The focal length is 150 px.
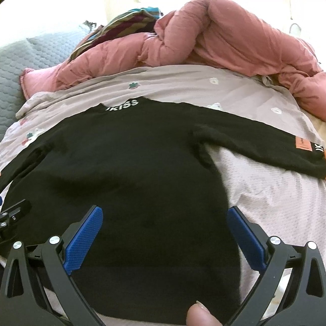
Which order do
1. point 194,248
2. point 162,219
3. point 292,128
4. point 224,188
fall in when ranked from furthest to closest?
point 292,128
point 224,188
point 162,219
point 194,248

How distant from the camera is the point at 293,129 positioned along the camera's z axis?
272 mm

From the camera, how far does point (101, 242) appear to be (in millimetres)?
155

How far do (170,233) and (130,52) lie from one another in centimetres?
66.2

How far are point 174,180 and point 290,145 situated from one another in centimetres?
25.8

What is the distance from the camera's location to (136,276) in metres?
0.125

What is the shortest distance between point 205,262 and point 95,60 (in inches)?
29.48

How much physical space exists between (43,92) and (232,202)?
92.2 cm

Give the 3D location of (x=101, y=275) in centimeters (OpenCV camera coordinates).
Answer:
(-6.8, 12.4, 12.6)

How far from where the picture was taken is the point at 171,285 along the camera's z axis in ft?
0.381

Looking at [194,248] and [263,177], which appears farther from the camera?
[263,177]

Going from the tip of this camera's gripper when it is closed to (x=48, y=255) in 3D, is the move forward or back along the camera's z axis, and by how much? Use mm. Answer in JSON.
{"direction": "back", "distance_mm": 80}

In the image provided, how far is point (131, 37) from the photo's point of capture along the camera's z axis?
0.506 meters

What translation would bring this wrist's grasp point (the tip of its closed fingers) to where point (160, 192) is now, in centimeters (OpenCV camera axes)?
(-0.6, -0.1, 6.3)

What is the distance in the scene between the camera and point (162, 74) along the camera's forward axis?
0.532 metres

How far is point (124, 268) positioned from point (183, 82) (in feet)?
1.775

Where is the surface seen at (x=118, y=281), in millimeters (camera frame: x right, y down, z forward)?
(-48, 125, 122)

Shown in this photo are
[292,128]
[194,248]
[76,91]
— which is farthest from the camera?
[76,91]

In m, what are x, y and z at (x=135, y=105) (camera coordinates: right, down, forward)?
(-0.076, -0.159, 0.398)

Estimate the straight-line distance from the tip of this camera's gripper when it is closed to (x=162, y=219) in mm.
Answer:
46

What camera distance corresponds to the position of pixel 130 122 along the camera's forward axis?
339 mm

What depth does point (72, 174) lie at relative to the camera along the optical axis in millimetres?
225

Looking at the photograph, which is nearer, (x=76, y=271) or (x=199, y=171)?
(x=76, y=271)

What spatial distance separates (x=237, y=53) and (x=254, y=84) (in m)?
0.141

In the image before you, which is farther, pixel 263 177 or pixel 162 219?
pixel 263 177

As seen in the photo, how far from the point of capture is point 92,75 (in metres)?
0.554

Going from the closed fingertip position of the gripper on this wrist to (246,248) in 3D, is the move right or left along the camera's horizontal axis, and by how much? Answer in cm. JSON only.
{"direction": "right", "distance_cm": 4.8}
